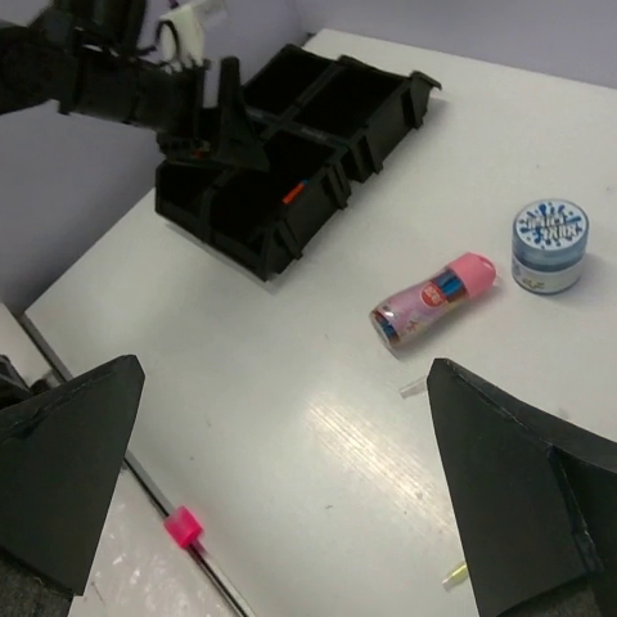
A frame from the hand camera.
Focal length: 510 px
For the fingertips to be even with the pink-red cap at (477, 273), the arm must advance 263mm.
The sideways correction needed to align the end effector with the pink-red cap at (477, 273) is 177mm right.
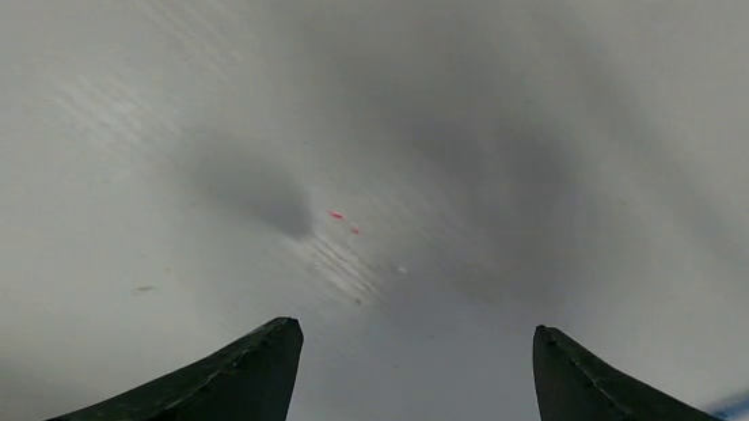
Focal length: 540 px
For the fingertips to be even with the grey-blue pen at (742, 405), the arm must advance 30mm.
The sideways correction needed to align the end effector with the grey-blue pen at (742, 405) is 151mm right.
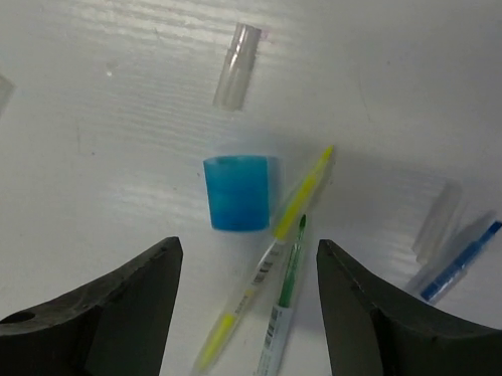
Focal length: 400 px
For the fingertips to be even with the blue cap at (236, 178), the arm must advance 31mm.
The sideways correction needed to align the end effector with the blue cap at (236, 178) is 5mm left.
